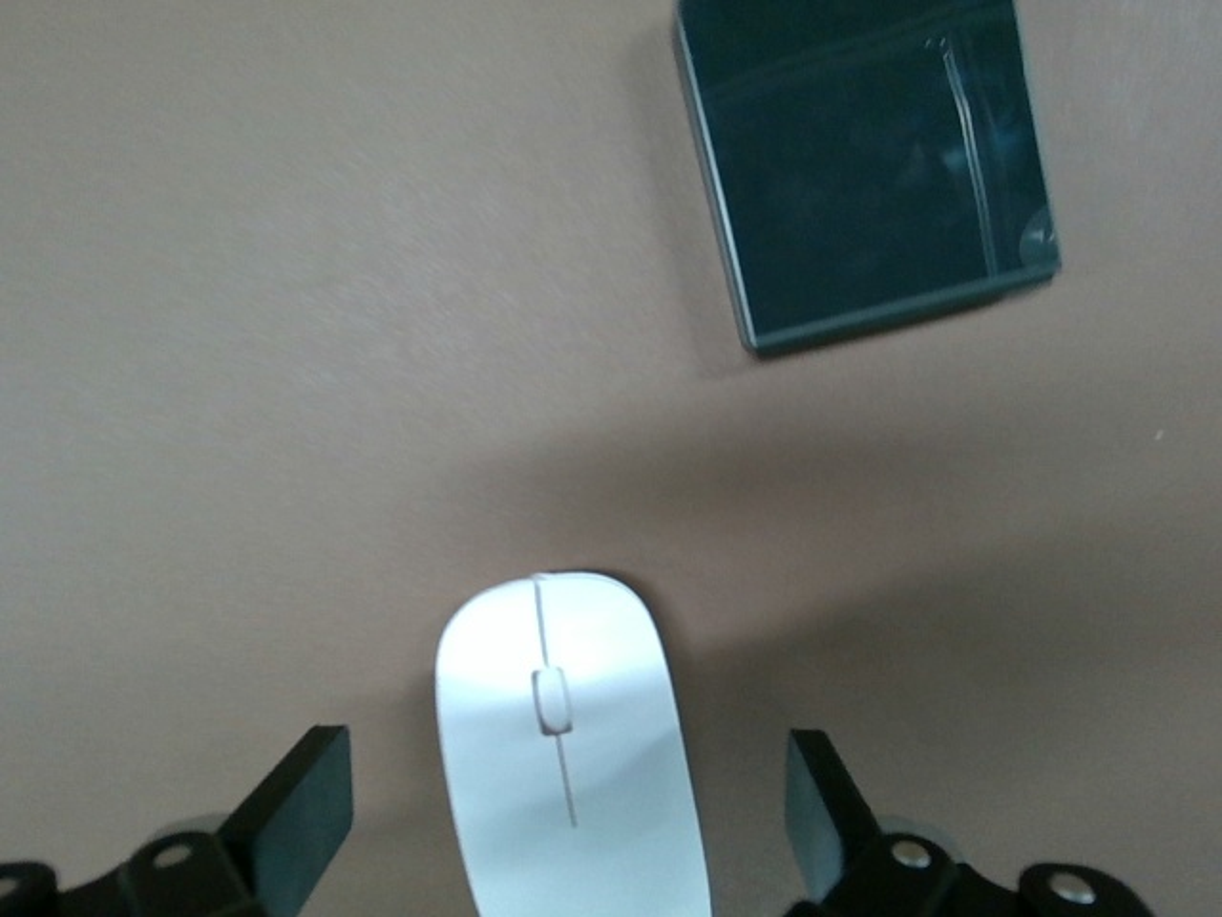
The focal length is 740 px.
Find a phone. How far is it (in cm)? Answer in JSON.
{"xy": [862, 163], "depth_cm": 17.0}
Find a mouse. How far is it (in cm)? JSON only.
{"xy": [568, 742], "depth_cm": 17.8}
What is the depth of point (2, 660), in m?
0.197
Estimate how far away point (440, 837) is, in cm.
20.3
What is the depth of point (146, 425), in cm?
18.8
